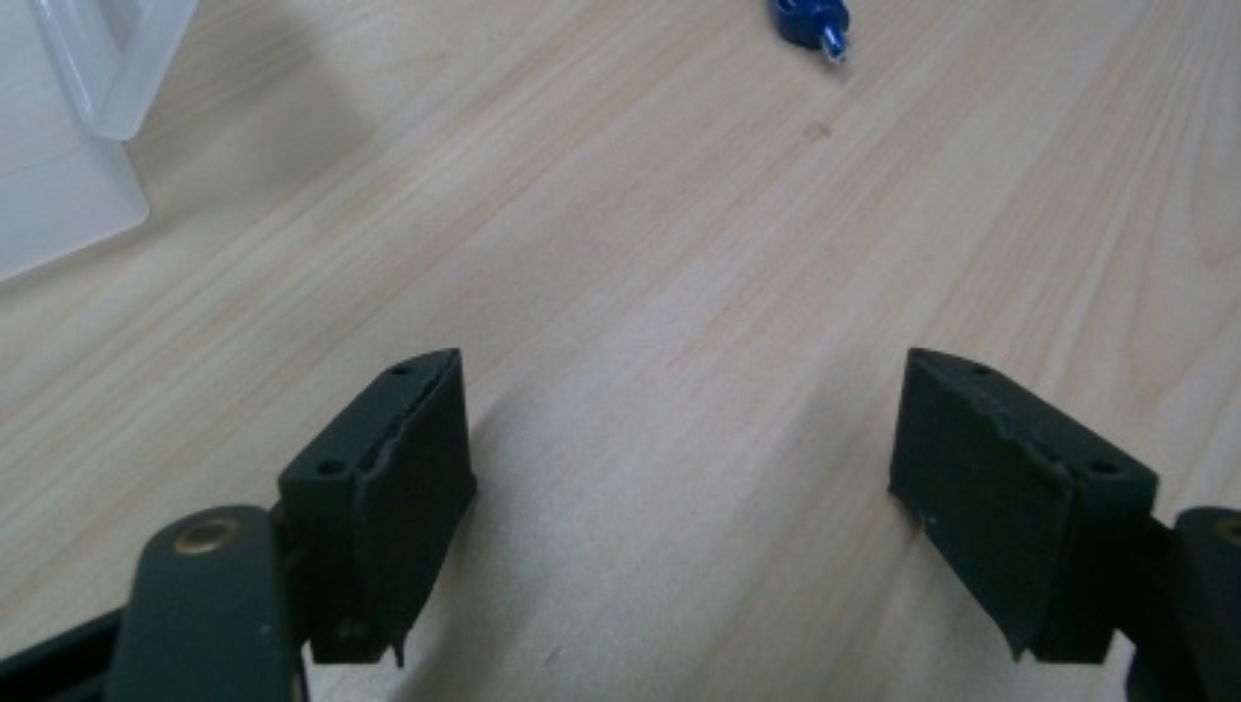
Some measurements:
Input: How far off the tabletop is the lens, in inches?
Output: 4.0 inches
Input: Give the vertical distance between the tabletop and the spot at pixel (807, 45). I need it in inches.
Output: 0.0 inches
